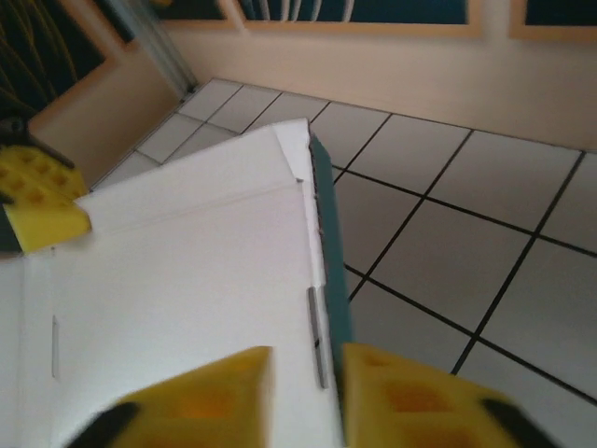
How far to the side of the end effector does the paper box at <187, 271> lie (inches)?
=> left 2.4
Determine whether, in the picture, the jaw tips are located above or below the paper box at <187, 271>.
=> below
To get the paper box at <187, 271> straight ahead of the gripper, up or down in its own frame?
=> down
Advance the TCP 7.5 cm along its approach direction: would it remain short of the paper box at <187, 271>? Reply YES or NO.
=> YES
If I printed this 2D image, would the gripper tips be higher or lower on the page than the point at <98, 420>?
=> higher
